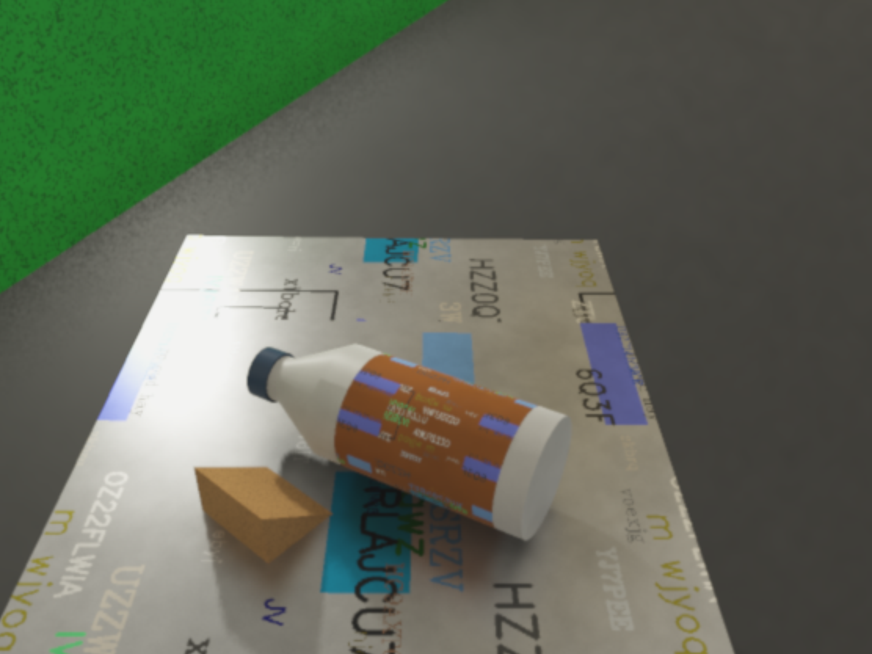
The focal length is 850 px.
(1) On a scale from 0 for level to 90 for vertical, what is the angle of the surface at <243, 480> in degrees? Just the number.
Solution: 36
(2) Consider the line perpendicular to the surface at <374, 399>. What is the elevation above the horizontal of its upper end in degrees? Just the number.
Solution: 57
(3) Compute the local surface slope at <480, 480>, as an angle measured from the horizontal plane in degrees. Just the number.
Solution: 67
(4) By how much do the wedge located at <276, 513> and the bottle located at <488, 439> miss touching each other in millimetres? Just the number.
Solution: 21
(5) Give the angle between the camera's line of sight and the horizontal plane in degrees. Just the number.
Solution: 35
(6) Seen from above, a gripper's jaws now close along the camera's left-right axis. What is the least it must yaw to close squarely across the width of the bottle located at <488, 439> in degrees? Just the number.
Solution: 62
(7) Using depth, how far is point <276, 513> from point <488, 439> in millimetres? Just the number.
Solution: 109
